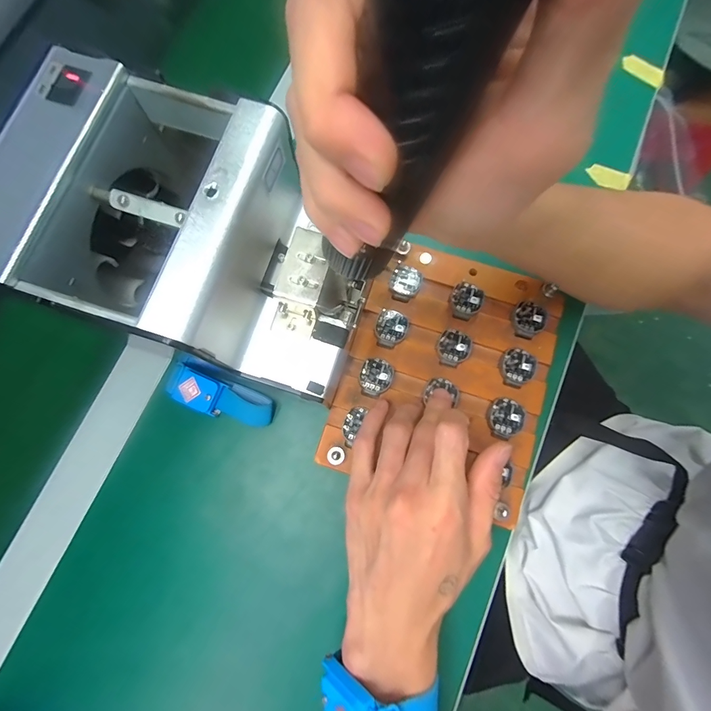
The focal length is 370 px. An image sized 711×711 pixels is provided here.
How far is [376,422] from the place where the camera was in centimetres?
24.2

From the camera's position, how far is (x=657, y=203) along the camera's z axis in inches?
9.00

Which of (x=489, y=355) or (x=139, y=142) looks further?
(x=489, y=355)

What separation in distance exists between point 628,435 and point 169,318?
0.50 m

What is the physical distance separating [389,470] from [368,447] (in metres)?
0.02

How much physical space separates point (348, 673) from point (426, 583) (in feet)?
0.22

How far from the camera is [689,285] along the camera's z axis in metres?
0.24

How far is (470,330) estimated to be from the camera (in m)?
0.28

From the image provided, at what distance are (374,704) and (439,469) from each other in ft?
0.41

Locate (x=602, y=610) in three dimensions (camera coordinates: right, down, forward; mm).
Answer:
(258, 266, 382)

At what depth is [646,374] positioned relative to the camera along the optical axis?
107.8 cm

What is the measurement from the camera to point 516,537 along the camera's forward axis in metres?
0.46

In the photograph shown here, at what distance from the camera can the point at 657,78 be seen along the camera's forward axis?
349mm

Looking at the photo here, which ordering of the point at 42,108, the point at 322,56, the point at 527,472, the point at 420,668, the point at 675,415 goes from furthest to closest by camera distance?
the point at 675,415 > the point at 527,472 > the point at 420,668 > the point at 42,108 > the point at 322,56

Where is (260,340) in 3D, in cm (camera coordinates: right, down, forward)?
(-5.6, -0.9, 21.5)

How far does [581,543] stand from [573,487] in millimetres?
60

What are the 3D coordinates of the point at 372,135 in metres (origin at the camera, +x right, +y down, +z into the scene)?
(0.004, -0.057, 0.094)

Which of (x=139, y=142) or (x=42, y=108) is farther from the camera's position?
(x=139, y=142)

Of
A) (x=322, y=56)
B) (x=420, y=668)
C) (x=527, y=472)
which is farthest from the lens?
(x=527, y=472)

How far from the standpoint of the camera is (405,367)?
27.7 cm

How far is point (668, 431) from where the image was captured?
1.379ft

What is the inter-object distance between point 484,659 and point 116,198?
22.40 inches

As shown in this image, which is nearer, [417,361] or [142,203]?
[142,203]
